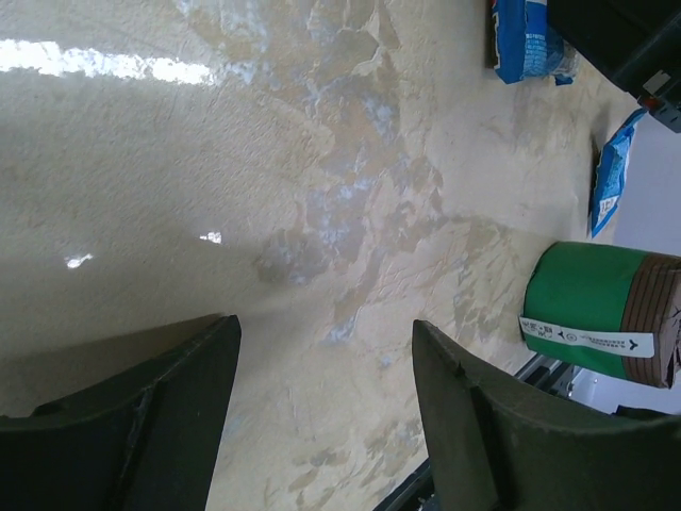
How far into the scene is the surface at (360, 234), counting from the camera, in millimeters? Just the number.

193

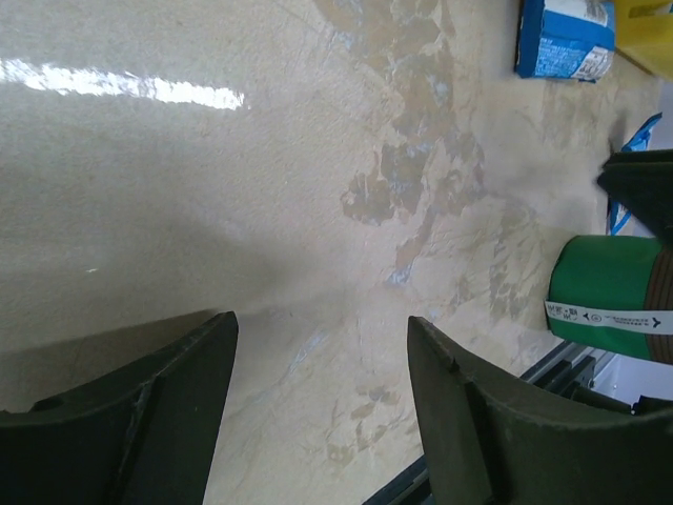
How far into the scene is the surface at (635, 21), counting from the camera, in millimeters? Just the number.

339

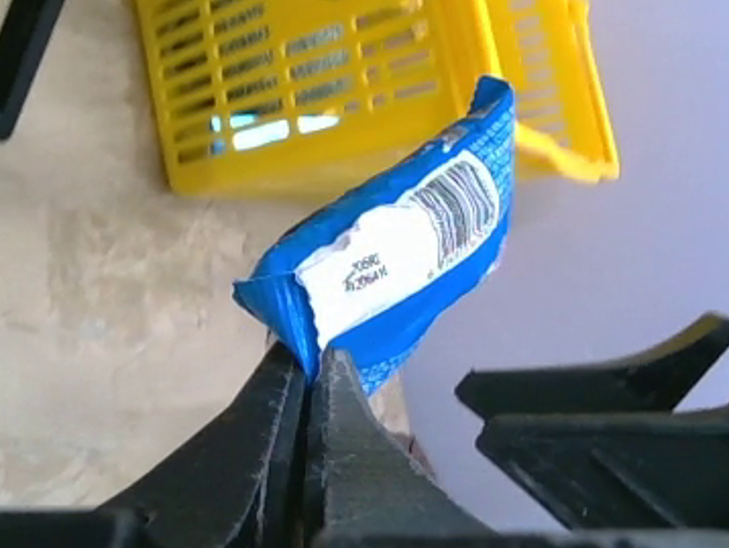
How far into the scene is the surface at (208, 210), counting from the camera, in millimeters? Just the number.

556

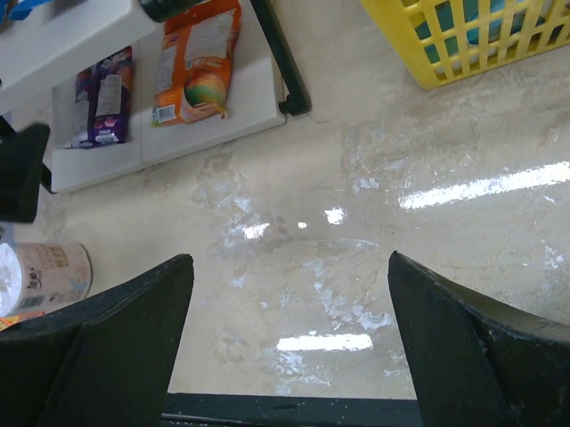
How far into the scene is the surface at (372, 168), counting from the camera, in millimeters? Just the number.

380

